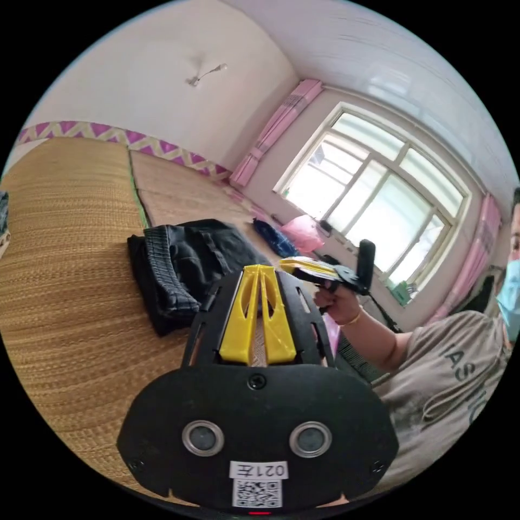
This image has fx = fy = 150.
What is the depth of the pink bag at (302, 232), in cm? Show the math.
True span ≈ 32.4 cm
Edge pixels: (293, 219), (313, 250)
Span in the image = √((313 - 293)² + (250 - 219)²) = 37 px
Depth = focal length × true span / span in the image = 150 × 32.4 / 37 = 131.4 cm
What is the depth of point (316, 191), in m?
1.757
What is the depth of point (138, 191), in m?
0.464
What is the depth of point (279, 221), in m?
1.901
